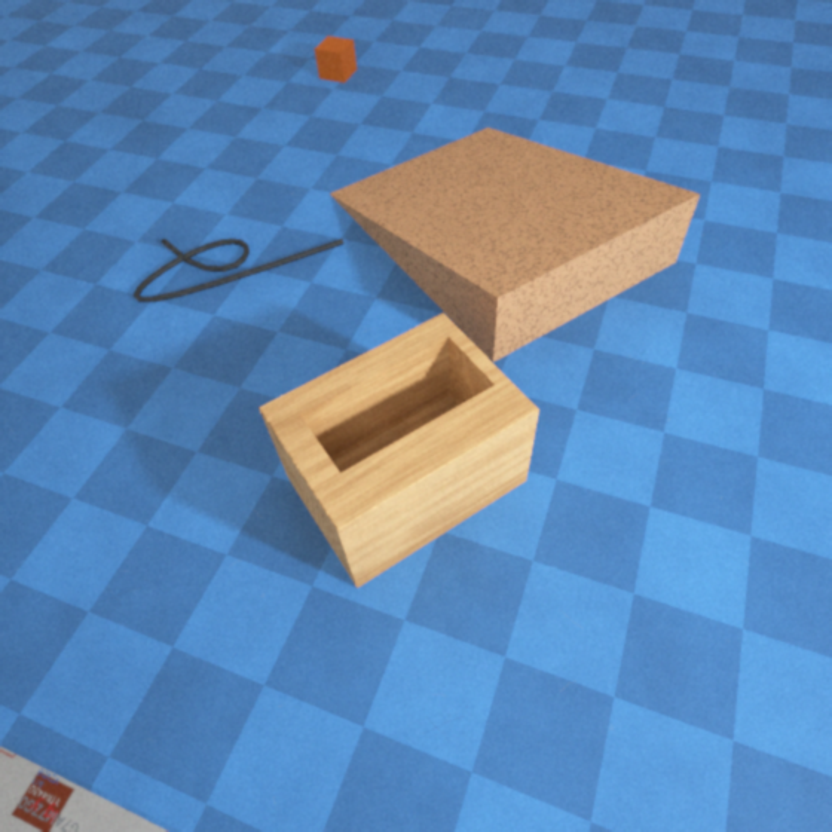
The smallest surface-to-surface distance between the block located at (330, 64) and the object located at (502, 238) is 14 cm.
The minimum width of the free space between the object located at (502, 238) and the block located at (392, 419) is 4 cm.
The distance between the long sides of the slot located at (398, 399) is 4 cm.
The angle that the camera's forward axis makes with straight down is 36°.
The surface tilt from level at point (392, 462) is 0°.
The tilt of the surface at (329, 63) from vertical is 0°.
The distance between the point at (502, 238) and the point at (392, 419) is 14 cm.
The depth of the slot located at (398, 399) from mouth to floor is 5 cm.
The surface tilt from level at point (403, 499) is 89°.
